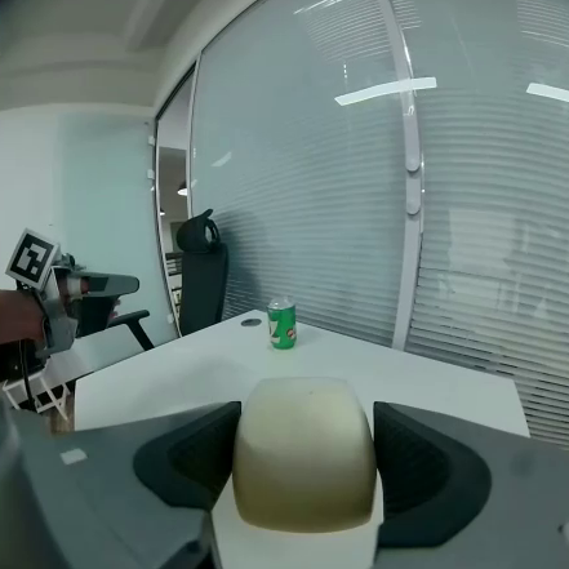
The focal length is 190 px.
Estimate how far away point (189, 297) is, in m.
0.85
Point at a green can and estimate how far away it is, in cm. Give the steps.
Location: (280, 307)
Endpoints: (280, 297), (283, 348)
Size in pixels = √((283 - 280)² + (348 - 297)²) = 51 px
Real size ≈ 12.0 cm
Depth = focal length · real size / size in pixels = 190 · 12.0 / 51 = 44.7 cm
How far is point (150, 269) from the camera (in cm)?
148.2
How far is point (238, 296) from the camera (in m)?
0.88
